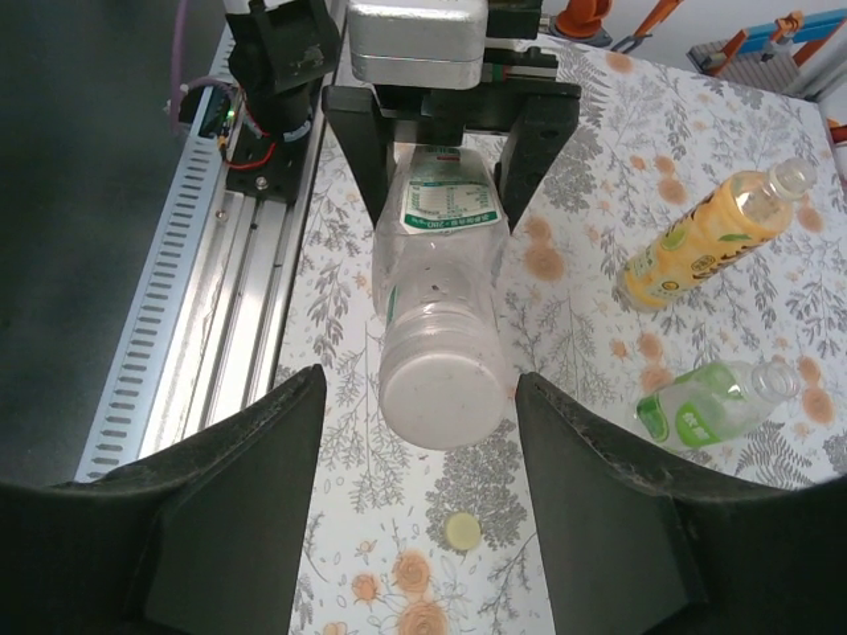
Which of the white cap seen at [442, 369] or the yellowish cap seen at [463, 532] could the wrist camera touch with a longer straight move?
the yellowish cap

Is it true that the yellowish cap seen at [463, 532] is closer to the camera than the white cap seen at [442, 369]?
no

